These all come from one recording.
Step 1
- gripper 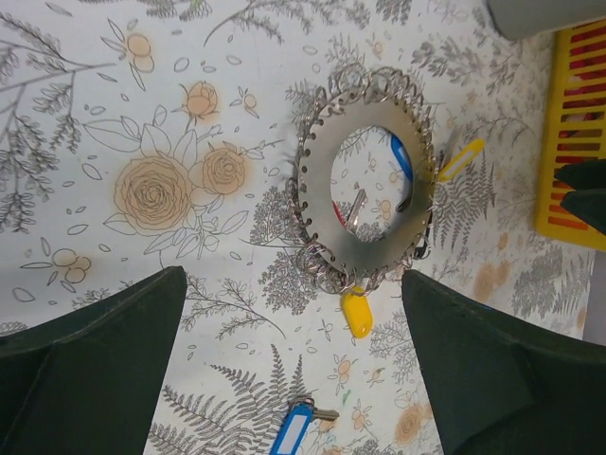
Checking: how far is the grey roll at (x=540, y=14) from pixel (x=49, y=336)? 42.6 centimeters
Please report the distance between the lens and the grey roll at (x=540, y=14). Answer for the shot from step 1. Approximately 32.7 centimeters.
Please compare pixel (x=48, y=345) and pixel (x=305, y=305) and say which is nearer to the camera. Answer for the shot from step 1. Pixel (x=48, y=345) is closer to the camera.
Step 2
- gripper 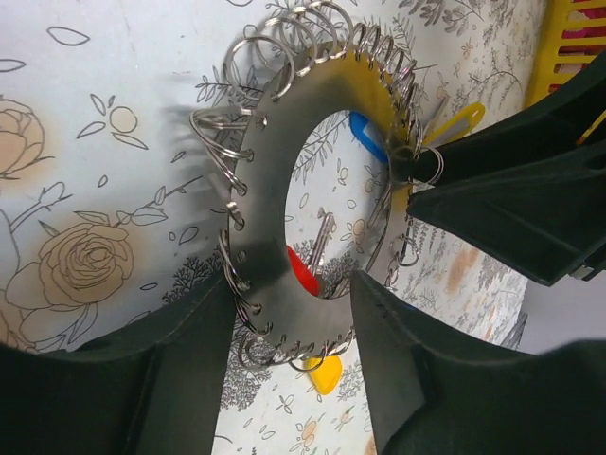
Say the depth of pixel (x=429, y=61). Looks like 21.9 centimeters.
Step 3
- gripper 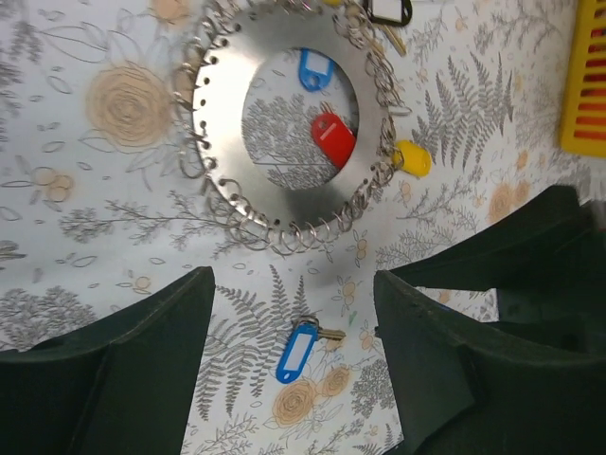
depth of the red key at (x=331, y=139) Maybe 24.9 centimeters.
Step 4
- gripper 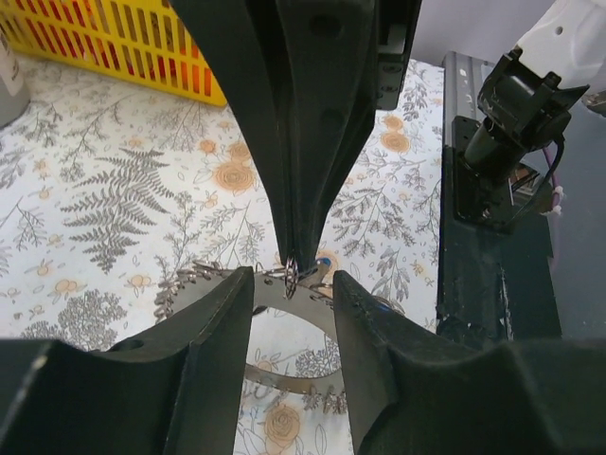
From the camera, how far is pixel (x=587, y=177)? It's about 50.5 centimeters away.
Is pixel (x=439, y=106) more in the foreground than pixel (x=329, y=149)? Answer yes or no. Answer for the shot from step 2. no
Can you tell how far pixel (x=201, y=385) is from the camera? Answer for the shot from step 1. The depth is 22.3 centimeters.
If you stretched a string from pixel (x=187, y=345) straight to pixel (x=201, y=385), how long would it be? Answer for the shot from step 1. Just about 2.9 centimeters.
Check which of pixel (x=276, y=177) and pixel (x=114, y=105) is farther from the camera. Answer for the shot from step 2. Pixel (x=276, y=177) is further.
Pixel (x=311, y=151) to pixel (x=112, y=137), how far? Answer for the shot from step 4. 37.0 centimeters or so.
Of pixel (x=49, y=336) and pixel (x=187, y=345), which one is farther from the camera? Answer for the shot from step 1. Looks like pixel (x=187, y=345).
